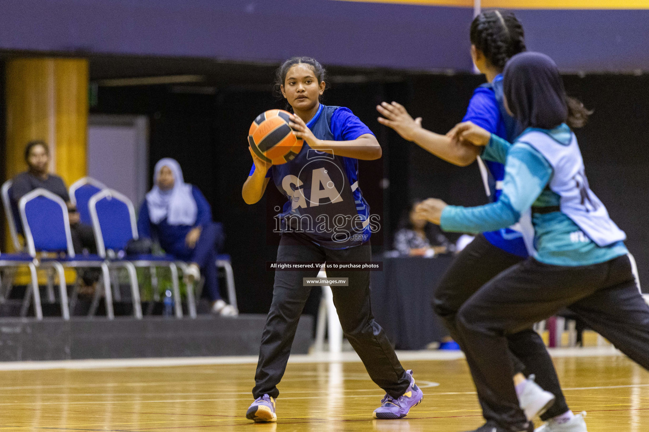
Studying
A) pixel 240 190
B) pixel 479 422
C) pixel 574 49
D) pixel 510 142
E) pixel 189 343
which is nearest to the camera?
pixel 510 142

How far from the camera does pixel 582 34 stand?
2144cm

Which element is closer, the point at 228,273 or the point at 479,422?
the point at 479,422

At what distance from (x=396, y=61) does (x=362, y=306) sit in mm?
13714

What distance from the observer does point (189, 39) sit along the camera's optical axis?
2009 cm

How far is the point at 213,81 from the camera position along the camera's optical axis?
26.7 metres

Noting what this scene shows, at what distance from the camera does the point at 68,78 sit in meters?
21.7

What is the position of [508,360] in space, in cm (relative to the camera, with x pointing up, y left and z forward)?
(-48, -60, 602)

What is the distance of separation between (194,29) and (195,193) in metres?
1.83

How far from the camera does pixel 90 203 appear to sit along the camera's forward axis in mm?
18312

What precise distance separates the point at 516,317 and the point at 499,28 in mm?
1144

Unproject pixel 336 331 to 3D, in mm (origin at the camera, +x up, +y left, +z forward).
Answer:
(-1274, -132, 20172)

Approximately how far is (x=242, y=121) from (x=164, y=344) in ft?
33.1

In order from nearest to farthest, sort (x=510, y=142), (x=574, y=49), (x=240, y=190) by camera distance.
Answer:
(x=510, y=142), (x=574, y=49), (x=240, y=190)

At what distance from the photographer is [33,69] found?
2155 centimetres

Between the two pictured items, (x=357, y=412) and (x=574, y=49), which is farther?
(x=574, y=49)

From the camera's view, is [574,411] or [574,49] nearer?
[574,411]

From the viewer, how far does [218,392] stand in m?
11.0

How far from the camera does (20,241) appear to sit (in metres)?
18.5

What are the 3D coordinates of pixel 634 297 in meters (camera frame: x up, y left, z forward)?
(-0.27, -1.03, 6.07)

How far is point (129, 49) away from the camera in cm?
1959

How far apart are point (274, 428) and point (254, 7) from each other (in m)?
13.1

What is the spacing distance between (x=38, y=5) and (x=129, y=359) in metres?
3.90
